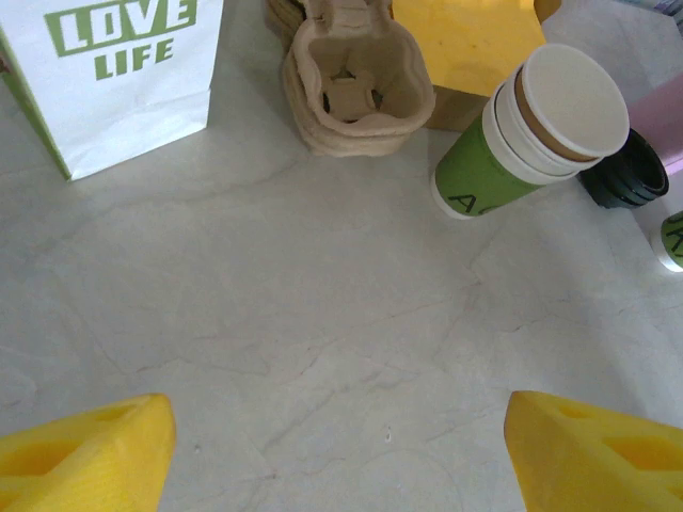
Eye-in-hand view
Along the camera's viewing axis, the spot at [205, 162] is 33.3 cm out.
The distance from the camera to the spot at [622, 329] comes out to 42.5 cm.
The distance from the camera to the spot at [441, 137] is 42.4 cm.
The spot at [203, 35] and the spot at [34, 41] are 8.9 cm apart.
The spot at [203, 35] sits 24.6 cm from the camera.
